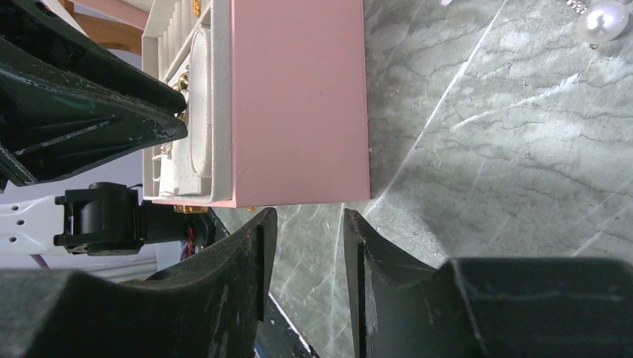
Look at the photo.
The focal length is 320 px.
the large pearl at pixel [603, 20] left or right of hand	right
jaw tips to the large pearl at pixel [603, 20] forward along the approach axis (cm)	1.3
